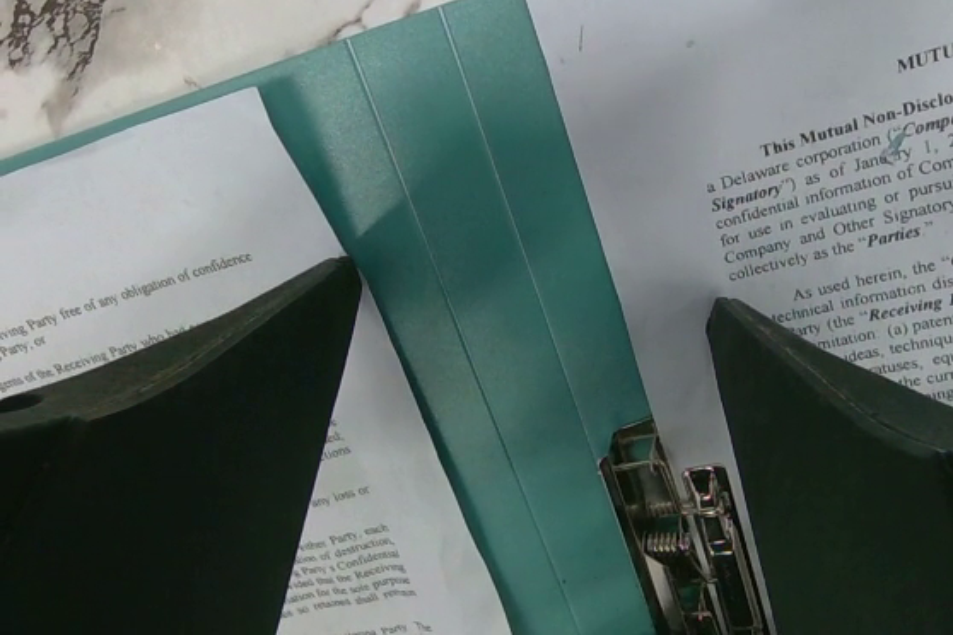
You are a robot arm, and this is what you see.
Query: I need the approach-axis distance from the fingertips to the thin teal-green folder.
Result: 3.0 cm.
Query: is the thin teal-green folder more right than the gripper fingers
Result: No.
